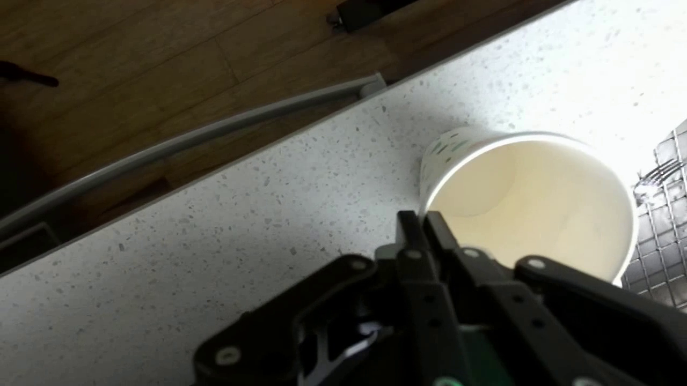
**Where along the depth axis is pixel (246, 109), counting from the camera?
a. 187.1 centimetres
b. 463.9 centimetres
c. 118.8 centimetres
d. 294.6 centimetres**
c. 118.8 centimetres

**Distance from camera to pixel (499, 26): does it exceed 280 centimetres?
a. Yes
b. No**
b. No

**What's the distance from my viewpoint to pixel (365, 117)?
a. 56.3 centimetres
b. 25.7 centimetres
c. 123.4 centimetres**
b. 25.7 centimetres

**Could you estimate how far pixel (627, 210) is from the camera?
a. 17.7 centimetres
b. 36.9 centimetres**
a. 17.7 centimetres

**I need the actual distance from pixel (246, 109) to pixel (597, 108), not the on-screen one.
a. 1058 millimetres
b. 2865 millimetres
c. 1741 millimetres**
a. 1058 millimetres

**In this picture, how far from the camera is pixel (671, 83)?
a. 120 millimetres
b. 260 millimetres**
b. 260 millimetres

